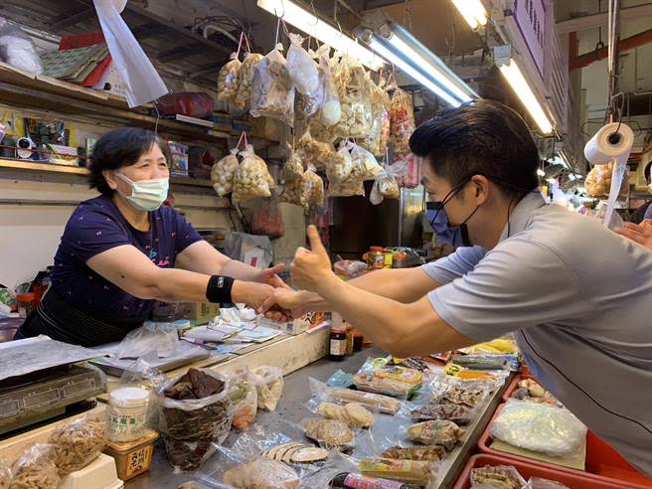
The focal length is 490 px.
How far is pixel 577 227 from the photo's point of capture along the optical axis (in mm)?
1123

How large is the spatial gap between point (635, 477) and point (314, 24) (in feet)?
7.71

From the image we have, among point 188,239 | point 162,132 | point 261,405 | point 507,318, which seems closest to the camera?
point 507,318

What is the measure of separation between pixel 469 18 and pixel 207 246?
5.45 feet

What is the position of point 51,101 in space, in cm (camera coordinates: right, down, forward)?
(-181, -94, 323)

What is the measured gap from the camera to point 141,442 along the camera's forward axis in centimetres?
134

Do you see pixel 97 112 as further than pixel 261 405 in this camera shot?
Yes

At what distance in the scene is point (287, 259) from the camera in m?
5.22

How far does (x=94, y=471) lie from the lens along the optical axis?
4.00ft

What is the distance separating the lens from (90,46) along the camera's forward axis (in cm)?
316

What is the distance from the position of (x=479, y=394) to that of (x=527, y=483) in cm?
49

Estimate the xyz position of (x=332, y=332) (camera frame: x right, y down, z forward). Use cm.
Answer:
(3, 45, 253)

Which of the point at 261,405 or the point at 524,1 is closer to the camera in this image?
the point at 261,405

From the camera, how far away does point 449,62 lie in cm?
376

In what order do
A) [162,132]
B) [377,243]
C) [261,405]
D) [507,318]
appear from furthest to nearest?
[377,243]
[162,132]
[261,405]
[507,318]

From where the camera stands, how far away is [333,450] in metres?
1.57

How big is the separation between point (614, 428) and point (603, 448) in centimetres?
87

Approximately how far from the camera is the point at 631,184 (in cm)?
720

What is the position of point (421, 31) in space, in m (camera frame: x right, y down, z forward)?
(0.76, -1.68, 3.86)

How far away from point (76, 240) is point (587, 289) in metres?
1.76

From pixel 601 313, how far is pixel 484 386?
45.8 inches

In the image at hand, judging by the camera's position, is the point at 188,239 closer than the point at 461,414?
No

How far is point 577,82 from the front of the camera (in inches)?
317
